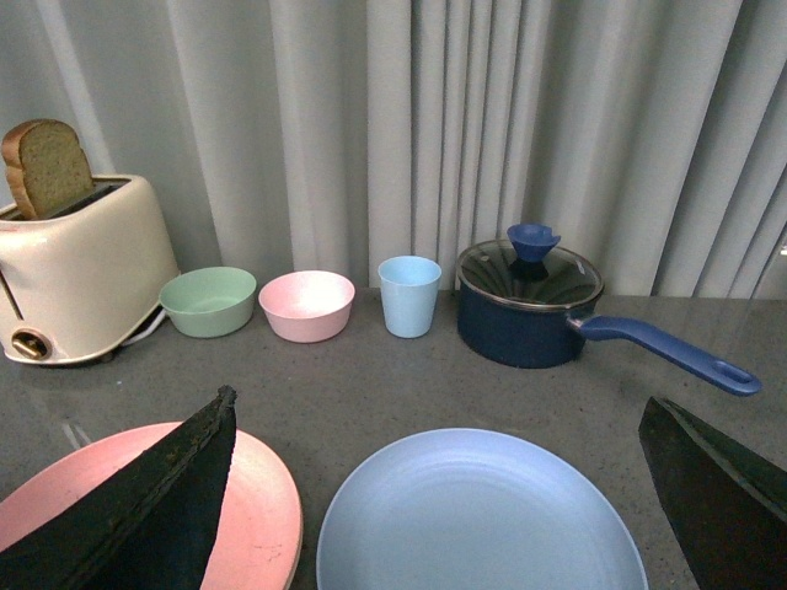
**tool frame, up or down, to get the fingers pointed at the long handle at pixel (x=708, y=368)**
In gripper coordinates, pointing straight at the long handle at pixel (x=708, y=368) requires the gripper to move down.

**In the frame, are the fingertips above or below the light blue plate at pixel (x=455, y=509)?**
The fingertips appear above the light blue plate at pixel (x=455, y=509) in the frame.

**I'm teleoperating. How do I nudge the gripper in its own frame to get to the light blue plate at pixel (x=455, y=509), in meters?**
It's 0.041 meters right, 0.271 meters down and 0.180 meters forward in the gripper's frame.

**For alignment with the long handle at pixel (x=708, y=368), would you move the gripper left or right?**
Right, no doubt.

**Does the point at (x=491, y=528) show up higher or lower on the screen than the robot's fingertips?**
The point at (x=491, y=528) is lower in the picture.

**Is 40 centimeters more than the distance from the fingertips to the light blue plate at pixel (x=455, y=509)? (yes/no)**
Yes

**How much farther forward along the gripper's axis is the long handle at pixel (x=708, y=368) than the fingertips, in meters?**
The long handle at pixel (x=708, y=368): 0.255 meters.

